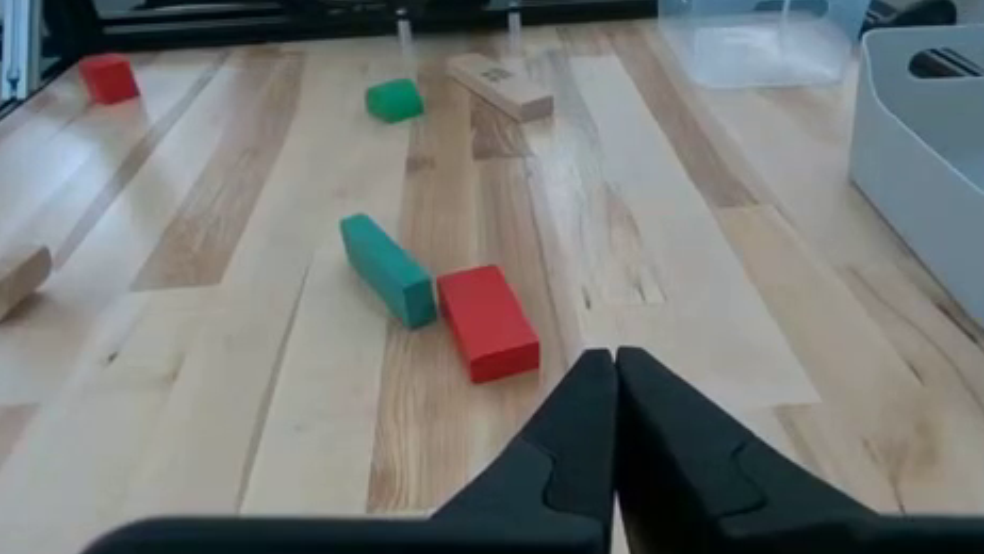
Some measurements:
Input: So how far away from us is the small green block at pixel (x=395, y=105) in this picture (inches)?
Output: 20.0 inches
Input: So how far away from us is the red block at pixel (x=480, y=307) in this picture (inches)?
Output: 12.0 inches
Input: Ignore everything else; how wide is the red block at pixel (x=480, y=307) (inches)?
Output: 1.2 inches
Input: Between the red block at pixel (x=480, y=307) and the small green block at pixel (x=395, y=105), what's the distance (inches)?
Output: 10.1 inches
